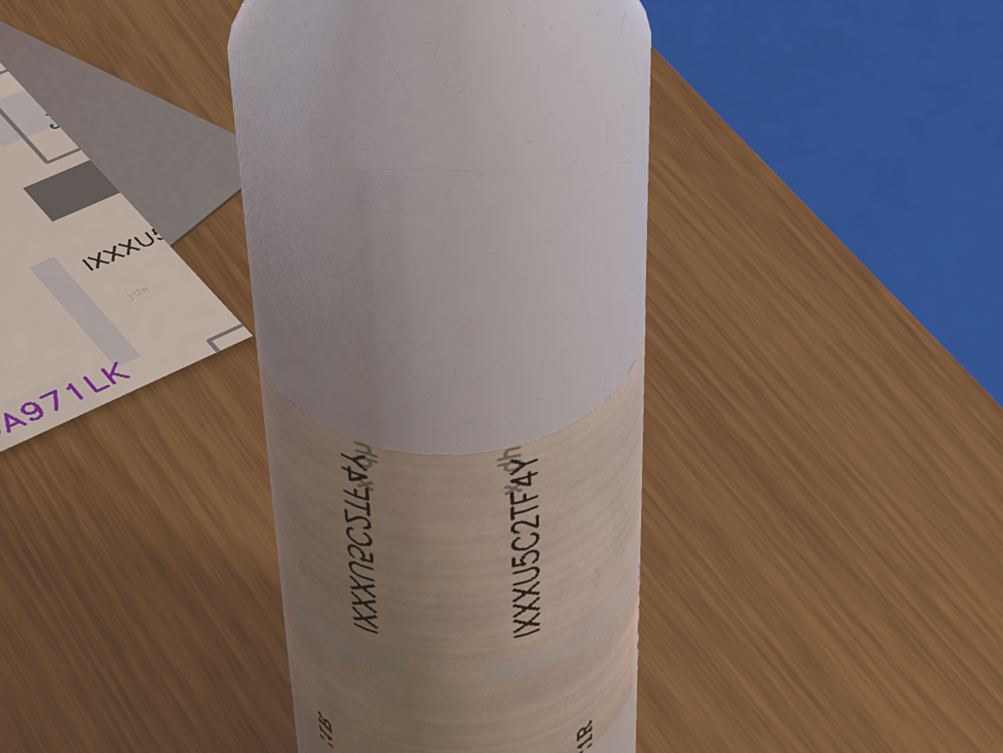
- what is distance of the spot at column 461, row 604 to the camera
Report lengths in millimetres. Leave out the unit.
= 674
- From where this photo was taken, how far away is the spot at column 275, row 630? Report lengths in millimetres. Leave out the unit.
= 812
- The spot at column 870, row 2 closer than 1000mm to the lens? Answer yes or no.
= No
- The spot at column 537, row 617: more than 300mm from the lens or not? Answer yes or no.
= Yes
